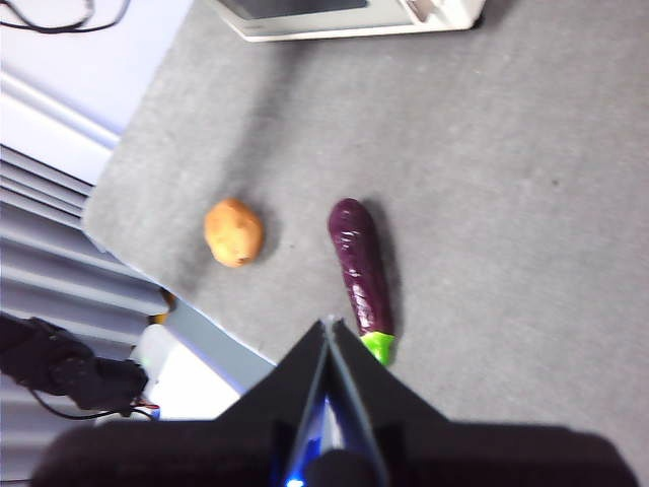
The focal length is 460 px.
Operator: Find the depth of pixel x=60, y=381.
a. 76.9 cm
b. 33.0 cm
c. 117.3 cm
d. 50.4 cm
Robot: d
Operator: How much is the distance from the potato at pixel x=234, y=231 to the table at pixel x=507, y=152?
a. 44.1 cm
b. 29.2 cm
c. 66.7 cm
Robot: b
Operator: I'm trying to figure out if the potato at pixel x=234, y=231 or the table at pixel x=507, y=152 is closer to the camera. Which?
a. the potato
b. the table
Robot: b
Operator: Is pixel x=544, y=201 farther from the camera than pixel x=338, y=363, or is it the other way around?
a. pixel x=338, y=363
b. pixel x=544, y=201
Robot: b
